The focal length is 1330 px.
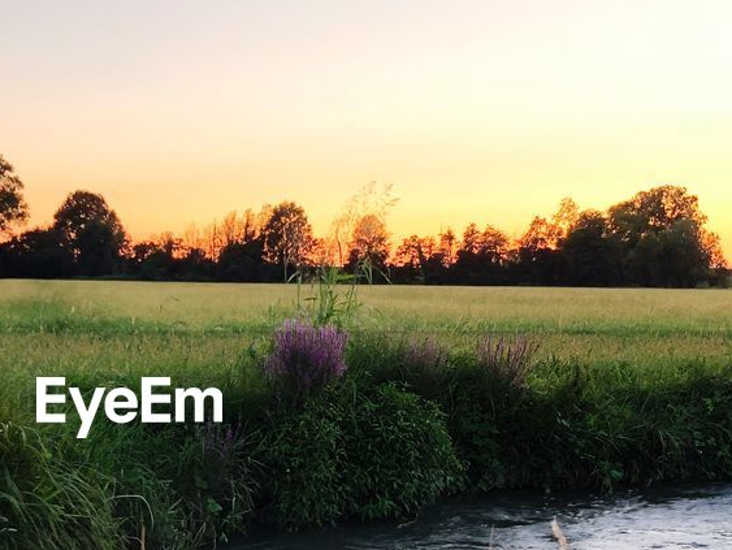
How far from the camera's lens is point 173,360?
35.0 ft

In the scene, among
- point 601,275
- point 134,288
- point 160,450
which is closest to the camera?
point 160,450

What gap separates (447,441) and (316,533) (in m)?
1.61

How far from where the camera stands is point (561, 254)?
41726mm

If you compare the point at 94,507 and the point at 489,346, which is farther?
the point at 489,346

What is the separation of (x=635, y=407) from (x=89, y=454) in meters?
6.16

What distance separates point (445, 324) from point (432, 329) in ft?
6.27

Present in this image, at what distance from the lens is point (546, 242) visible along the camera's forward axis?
41.5 metres

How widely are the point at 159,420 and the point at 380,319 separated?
19.3 ft

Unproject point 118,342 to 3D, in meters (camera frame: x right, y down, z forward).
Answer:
(-2.40, 0.65, 12.78)

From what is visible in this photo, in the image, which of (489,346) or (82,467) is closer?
(82,467)

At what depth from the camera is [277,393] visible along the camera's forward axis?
32.6 feet

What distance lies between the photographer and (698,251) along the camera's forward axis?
43.7 m

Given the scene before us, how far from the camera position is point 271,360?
10.0 meters

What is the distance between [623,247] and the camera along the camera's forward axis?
42.8m

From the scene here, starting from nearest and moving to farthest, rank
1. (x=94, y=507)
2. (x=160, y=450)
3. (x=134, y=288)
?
(x=94, y=507), (x=160, y=450), (x=134, y=288)

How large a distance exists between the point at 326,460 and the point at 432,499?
117 cm

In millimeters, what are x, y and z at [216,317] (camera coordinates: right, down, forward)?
(-2126, 609, 18862)

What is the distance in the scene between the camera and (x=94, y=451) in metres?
7.95

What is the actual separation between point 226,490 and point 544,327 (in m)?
12.5

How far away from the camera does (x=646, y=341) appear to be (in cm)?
1707

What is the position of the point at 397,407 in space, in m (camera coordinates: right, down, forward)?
(0.24, 1.03, 10.29)

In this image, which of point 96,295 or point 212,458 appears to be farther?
point 96,295
